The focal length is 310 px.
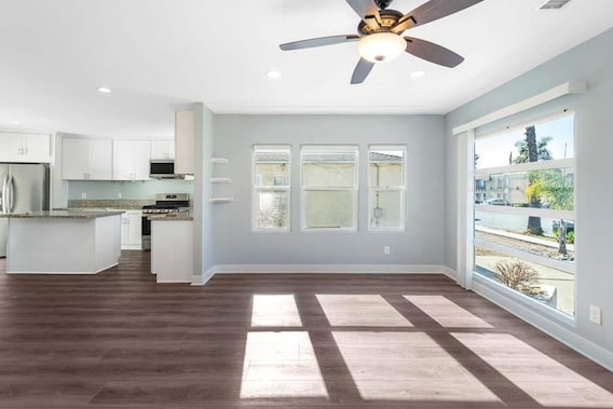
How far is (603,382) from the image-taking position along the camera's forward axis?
2108mm

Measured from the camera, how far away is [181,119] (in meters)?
4.41

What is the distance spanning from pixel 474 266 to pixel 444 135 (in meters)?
2.02

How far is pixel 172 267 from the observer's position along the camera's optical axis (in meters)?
4.37

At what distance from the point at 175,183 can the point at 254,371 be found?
583 centimetres

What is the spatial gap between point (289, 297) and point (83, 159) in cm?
566

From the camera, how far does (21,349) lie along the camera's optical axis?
8.11ft

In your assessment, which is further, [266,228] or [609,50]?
[266,228]

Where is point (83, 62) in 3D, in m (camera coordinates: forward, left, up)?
(2.87, 2.10, 1.35)

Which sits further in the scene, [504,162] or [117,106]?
[117,106]

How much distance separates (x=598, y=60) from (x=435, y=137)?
250 cm

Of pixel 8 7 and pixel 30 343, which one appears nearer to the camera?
pixel 8 7

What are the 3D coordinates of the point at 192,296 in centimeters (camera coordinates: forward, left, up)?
(378, 139, -112)

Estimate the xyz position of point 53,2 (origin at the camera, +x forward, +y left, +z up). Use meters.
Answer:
(1.97, 1.65, 1.31)

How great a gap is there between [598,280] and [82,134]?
319 inches

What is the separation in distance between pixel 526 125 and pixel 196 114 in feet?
12.9

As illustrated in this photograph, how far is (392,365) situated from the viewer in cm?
228

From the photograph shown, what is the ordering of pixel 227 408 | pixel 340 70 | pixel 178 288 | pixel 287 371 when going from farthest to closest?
pixel 178 288
pixel 340 70
pixel 287 371
pixel 227 408

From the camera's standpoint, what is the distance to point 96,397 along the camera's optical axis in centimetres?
191

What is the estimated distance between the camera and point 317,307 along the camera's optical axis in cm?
342

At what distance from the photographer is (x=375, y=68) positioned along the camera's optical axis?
305 cm

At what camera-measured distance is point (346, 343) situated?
2.60 m

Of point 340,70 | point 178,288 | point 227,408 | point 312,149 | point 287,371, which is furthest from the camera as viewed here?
point 312,149
